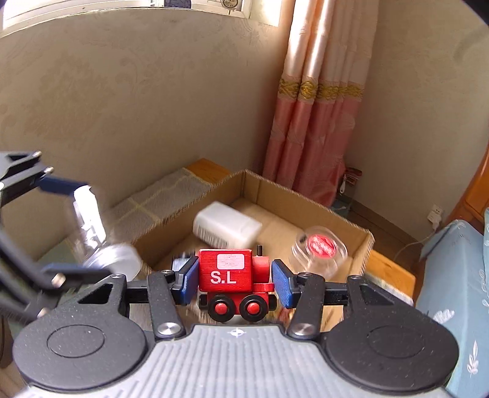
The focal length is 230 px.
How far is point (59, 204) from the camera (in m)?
0.311
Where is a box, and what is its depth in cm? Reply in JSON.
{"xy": [284, 212], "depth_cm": 39.7}
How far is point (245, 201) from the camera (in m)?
0.428
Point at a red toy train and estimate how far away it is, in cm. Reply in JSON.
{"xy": [235, 285], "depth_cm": 12.5}
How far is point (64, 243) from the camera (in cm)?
32.7
